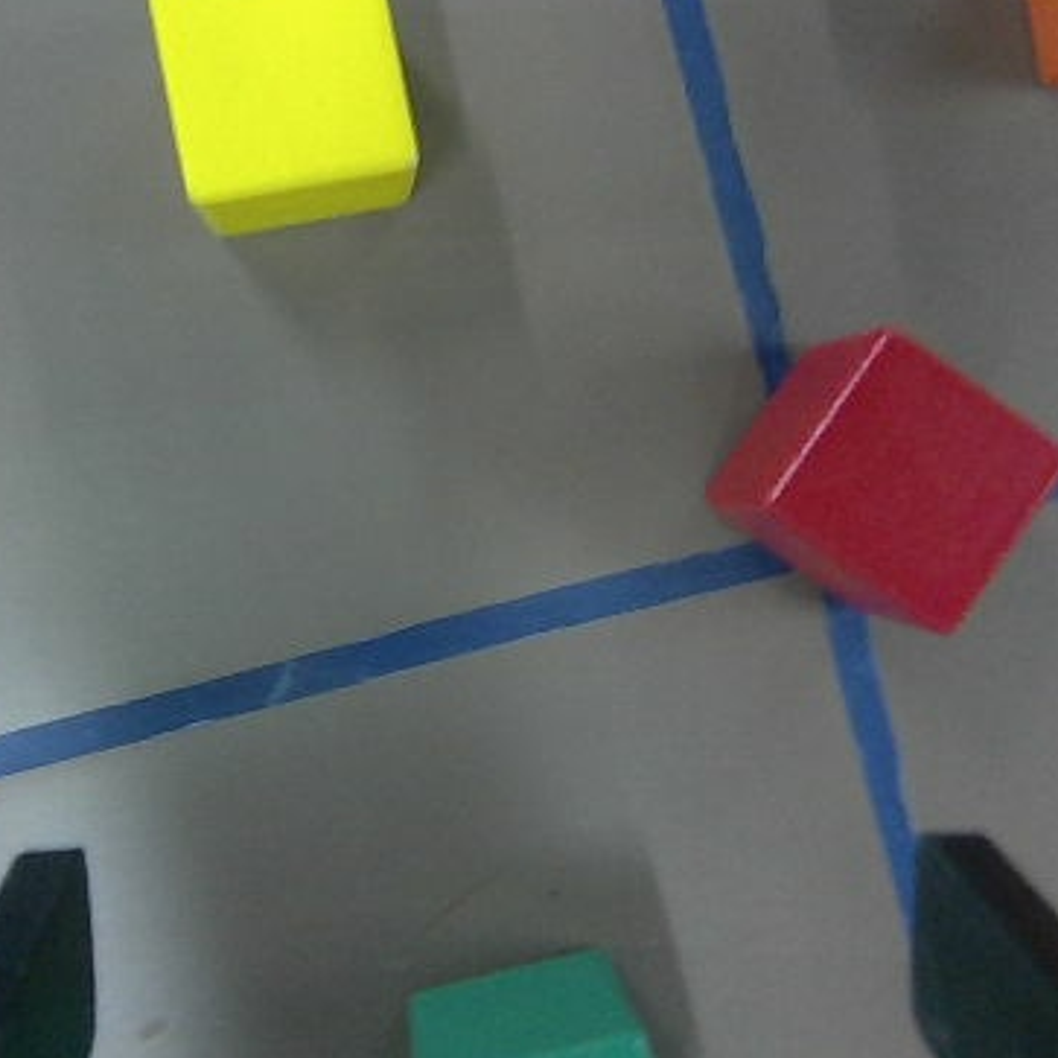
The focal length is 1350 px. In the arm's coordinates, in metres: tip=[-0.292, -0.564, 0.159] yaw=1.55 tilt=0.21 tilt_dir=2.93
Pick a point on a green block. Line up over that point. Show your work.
Green block: at (558, 1021)
Spot straight below the gripper: (417, 688)
Gap right in the picture ~ 0.027 m
Gap up in the picture ~ -0.067 m
Picture right, in the arm's axes = (cos(yaw), sin(yaw)) = (cos(1.55), sin(1.55)) = (0.021, 1.000)
Picture up, in the arm's axes = (-sin(yaw), cos(yaw)) = (-1.000, 0.021)
Move = gap right * picture right + gap up * picture up = 0.027 * (0.021, 1.000) + (-0.067) * (-1.000, 0.021) = (0.068, 0.026) m
Goal = tip + move = (-0.292, -0.564) + (0.068, 0.026) = (-0.224, -0.538) m
Distance to move = sqrt(0.068**2 + 0.026**2) = 0.073 m
Lined up before moving (within 0.02 m)? 0.073 >= 0.02, so no
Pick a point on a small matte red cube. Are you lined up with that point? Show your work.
Small matte red cube: at (881, 476)
Spot straight below the gripper: (417, 688)
Gap right in the picture ~ 0.095 m
Gap up in the picture ~ 0.049 m
Picture right, in the arm's axes = (cos(yaw), sin(yaw)) = (cos(1.55), sin(1.55)) = (0.021, 1.000)
Picture up, in the arm's axes = (-sin(yaw), cos(yaw)) = (-1.000, 0.021)
Move = gap right * picture right + gap up * picture up = 0.095 * (0.021, 1.000) + 0.049 * (-1.000, 0.021) = (-0.047, 0.096) m
Goal = tip + move = (-0.292, -0.564) + (-0.047, 0.096) = (-0.339, -0.468) m
Distance to move = sqrt((-0.047)**2 + 0.096**2) = 0.107 m
Lined up (within 0.02 m)? 0.107 >= 0.02, so no
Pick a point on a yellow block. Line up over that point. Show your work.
Yellow block: at (278, 48)
Spot straight below the gripper: (417, 688)
Gap right in the picture ~ -0.030 m
Gap up in the picture ~ 0.140 m
Picture right, in the arm's axes = (cos(yaw), sin(yaw)) = (cos(1.55), sin(1.55)) = (0.021, 1.000)
Picture up, in the arm's axes = (-sin(yaw), cos(yaw)) = (-1.000, 0.021)
Move = gap right * picture right + gap up * picture up = -0.030 * (0.021, 1.000) + 0.140 * (-1.000, 0.021) = (-0.141, -0.027) m
Goal = tip + move = (-0.292, -0.564) + (-0.141, -0.027) = (-0.433, -0.591) m
Distance to move = sqrt((-0.141)**2 + (-0.027)**2) = 0.144 m
Lined up before moving (within 0.02 m)? 0.144 >= 0.02, so no
